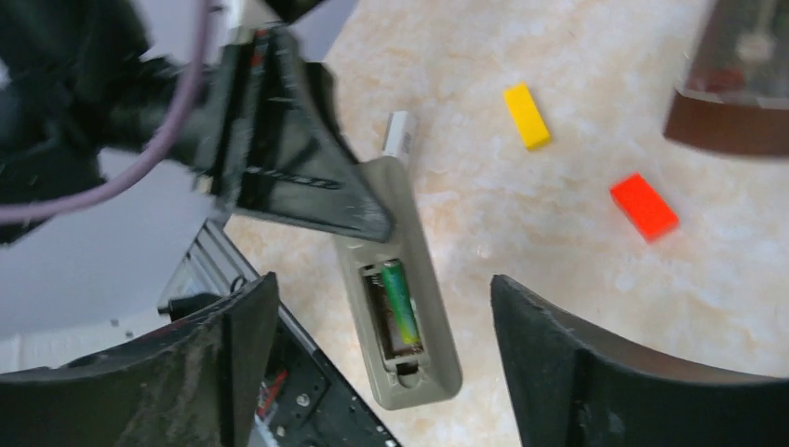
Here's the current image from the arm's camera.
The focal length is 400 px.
Suppose the picture is rotated 270 degrees clockwise. Is the yellow block at (x=532, y=129) then in the top or bottom half?
(1) top
(2) bottom
=> 1
With x increasing to the right across the image, is the x-coordinate of the yellow block at (x=532, y=129) greater than that of the green battery at (x=393, y=272)?
(1) yes
(2) no
=> 1
